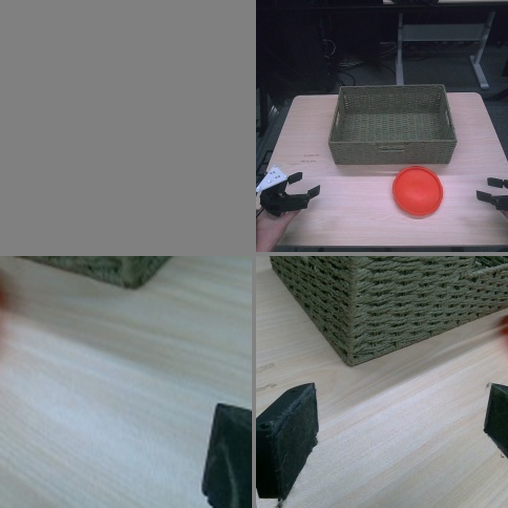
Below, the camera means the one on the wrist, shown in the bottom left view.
Find the depth of the spot at <142, 456>. 16.4 centimetres
The spot at <150, 278> is less than 11 centimetres from camera, true? Answer yes or no. no
Compared with the spot at <98, 384>, is the spot at <66, 499> closer to the camera? Answer yes or no. yes
Quick one: depth of the spot at <157, 355>? 19.3 centimetres
Camera distance of the spot at <22, 470>? 16.5 centimetres
